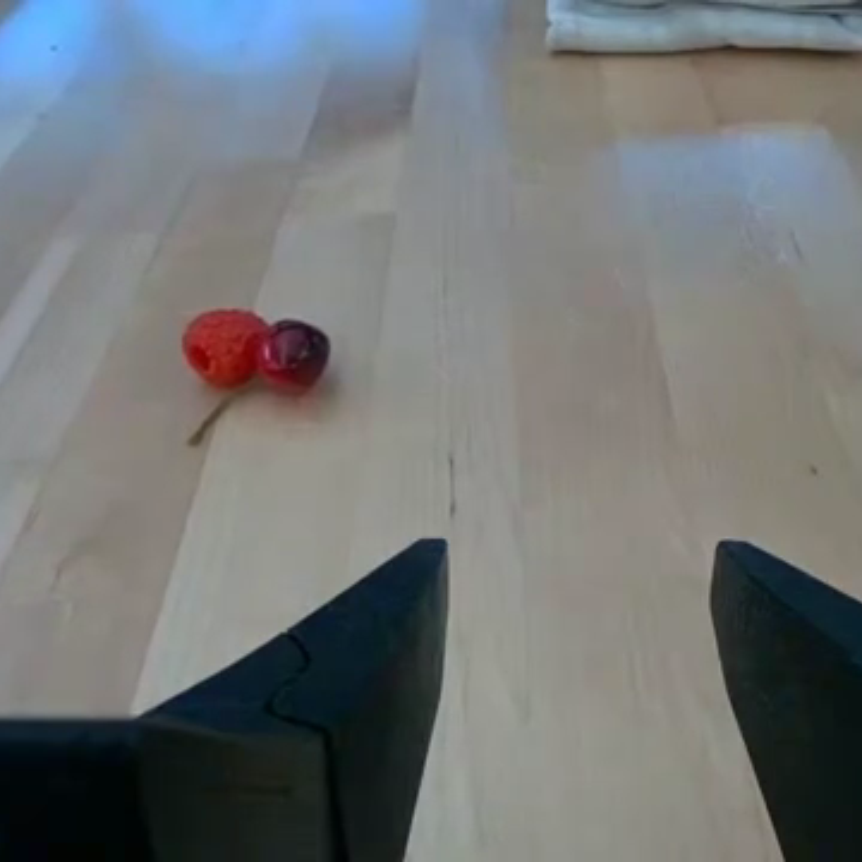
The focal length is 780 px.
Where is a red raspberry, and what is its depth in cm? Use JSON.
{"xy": [228, 331], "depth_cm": 24.0}
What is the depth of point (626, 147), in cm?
33.6
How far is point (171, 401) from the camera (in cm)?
24.5
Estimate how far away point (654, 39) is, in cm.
38.5
